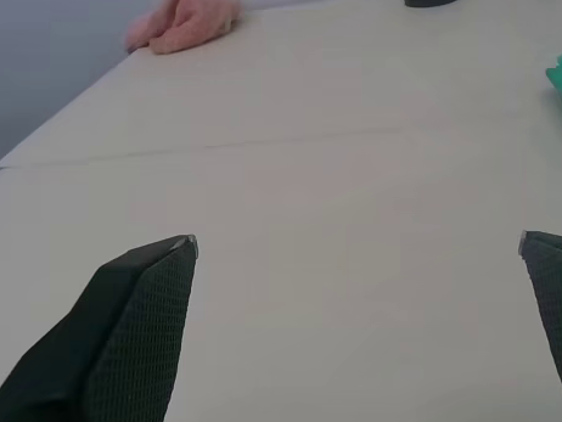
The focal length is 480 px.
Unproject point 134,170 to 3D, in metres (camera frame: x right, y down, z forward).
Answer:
(-0.101, -0.028, 0.342)

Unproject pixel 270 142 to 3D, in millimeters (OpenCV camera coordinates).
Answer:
(-7, -46, 327)

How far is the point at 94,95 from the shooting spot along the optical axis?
0.510 m

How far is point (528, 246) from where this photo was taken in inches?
3.77

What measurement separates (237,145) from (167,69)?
23.3 centimetres

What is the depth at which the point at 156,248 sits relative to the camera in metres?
0.093

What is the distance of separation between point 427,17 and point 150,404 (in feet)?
1.617

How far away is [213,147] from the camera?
0.341 metres

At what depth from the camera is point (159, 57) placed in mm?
566

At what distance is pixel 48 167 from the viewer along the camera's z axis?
1.267ft

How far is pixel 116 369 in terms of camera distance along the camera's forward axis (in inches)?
2.60

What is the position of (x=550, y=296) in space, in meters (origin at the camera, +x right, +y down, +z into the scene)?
(0.051, 0.016, 0.088)

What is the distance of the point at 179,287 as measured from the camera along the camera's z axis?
9.5 centimetres

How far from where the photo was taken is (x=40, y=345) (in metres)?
0.065
